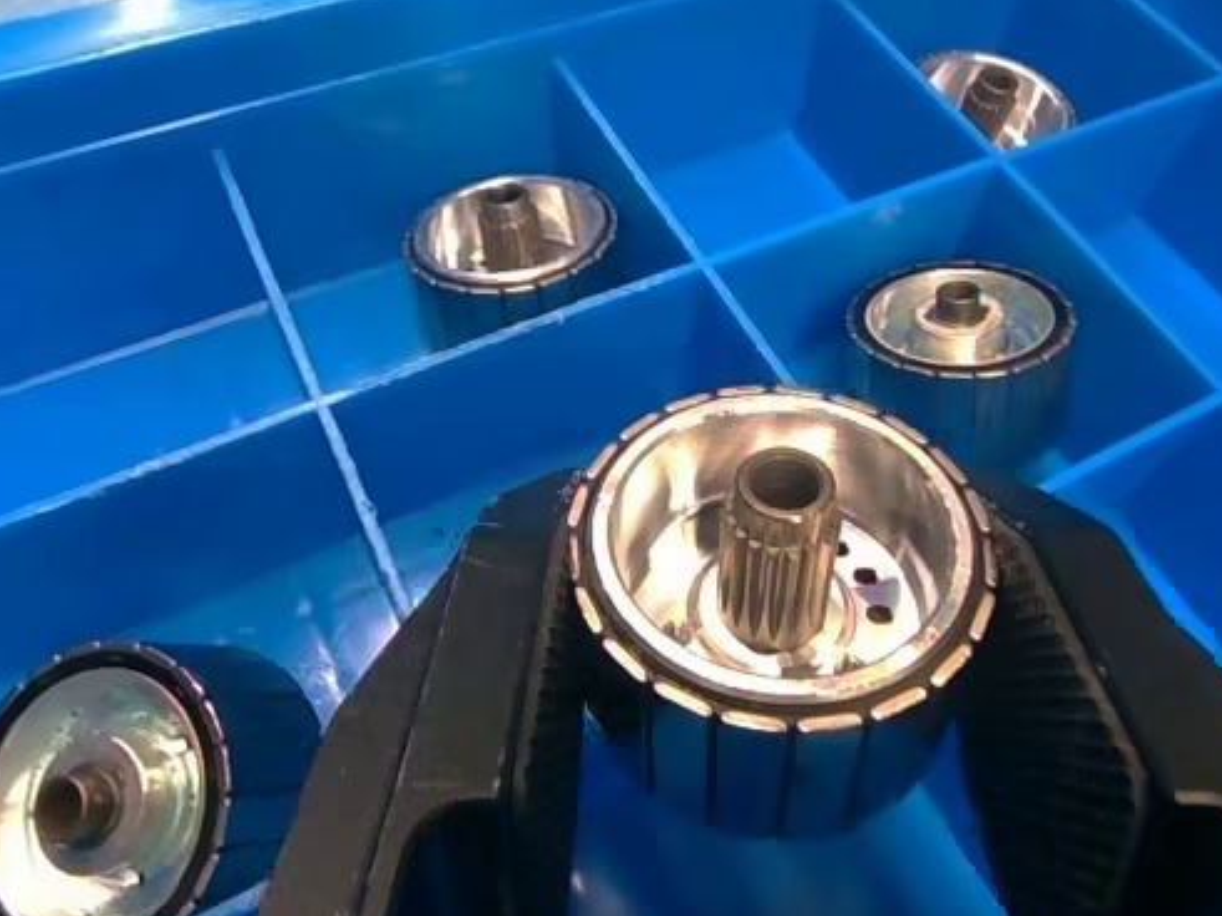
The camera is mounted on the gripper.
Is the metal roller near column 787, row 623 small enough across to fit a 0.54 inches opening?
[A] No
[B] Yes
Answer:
A
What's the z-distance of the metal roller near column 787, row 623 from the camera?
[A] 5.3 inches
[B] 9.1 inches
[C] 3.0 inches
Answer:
C
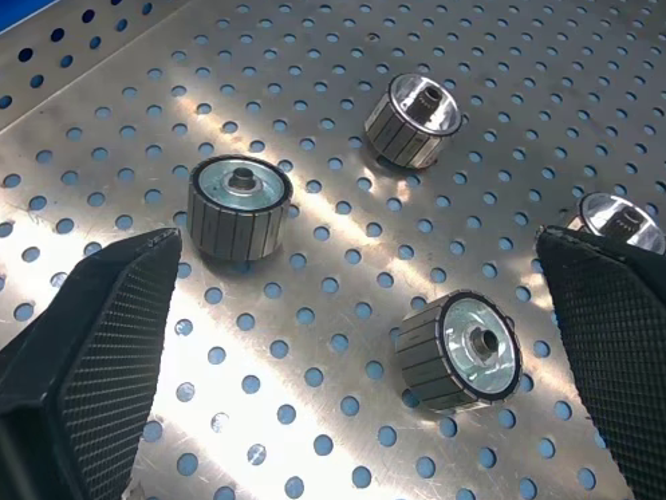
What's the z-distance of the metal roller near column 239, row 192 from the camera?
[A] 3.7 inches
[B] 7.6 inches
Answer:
B
